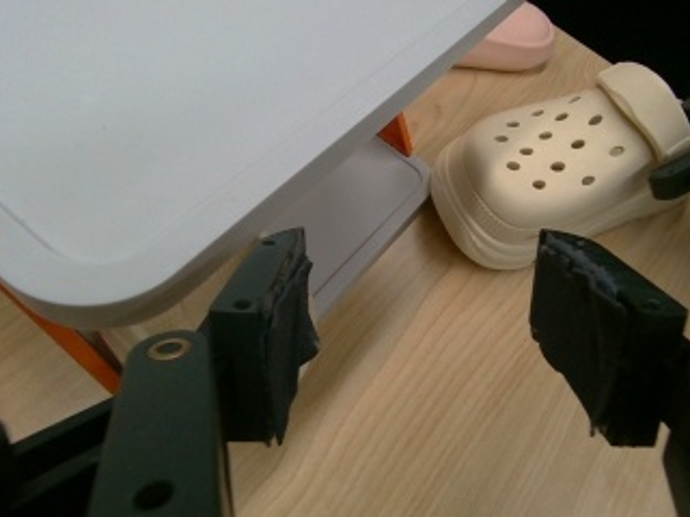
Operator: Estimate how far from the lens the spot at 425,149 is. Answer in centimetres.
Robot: 36.4
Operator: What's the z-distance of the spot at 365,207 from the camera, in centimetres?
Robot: 31.4
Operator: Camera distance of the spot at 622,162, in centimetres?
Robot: 28.0
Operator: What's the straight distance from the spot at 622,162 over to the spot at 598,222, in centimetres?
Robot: 5.2
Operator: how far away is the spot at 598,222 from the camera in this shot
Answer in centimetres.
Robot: 31.9
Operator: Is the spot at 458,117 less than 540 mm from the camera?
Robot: yes
